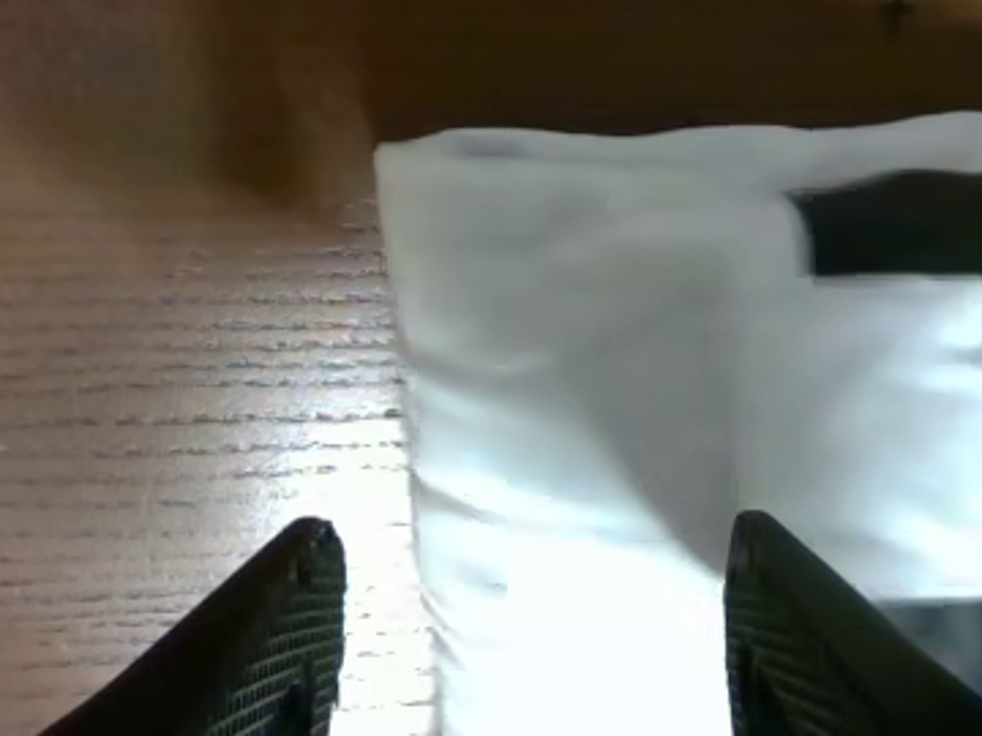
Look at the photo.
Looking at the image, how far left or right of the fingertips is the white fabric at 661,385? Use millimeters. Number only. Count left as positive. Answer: -24
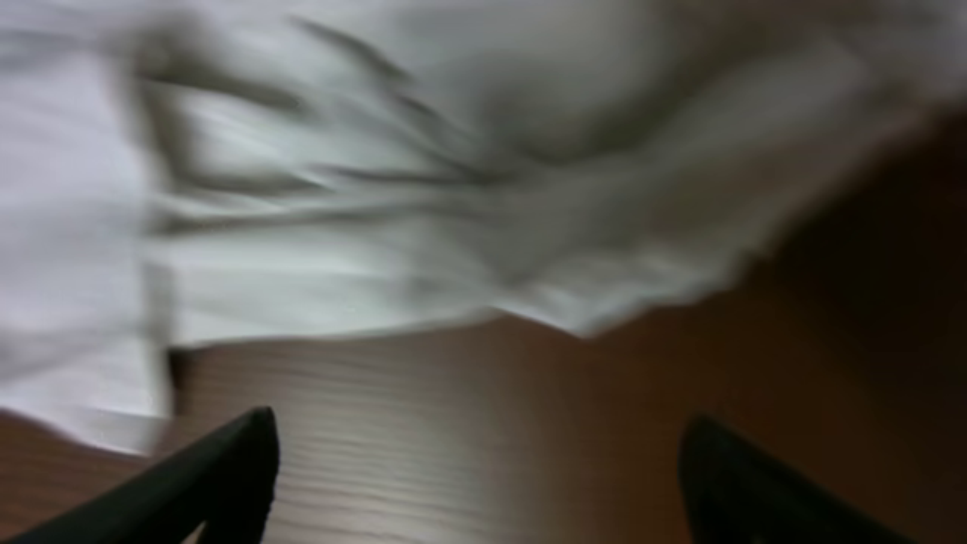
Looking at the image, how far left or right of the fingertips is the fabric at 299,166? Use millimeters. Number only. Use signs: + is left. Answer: +64
